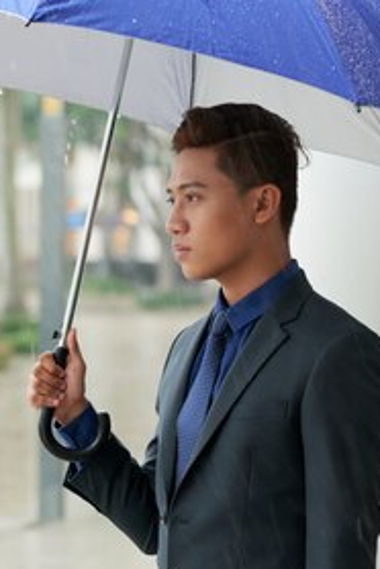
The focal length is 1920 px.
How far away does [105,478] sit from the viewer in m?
3.13

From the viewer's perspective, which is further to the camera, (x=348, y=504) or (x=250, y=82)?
(x=250, y=82)

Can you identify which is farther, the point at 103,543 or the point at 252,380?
the point at 103,543

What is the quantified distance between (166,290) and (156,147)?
428 centimetres

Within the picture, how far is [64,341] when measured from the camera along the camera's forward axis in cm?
307

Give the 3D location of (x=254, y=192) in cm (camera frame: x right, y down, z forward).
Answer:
(10, -14, 293)

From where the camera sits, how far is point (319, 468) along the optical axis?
9.06 ft

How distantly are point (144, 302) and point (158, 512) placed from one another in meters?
49.8

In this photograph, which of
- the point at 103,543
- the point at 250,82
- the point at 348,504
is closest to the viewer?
the point at 348,504

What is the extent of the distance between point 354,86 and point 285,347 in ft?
1.42

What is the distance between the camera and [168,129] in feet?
11.7

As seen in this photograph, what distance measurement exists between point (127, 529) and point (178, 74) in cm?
91

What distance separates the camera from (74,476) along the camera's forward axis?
10.3 feet

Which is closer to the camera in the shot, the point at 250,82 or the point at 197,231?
the point at 197,231

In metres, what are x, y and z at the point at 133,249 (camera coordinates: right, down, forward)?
(-2.13, -1.32, 72.84)

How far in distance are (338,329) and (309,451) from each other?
0.63 ft

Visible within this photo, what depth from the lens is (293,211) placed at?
300cm

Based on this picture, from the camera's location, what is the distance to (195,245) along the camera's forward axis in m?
2.95

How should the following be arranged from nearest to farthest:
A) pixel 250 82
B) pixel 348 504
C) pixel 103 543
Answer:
pixel 348 504
pixel 250 82
pixel 103 543

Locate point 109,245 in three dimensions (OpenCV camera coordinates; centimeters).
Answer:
(-309, -149, 7343)

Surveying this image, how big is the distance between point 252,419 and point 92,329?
38626mm

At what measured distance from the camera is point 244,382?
2.87 m

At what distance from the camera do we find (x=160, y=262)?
60.7 m
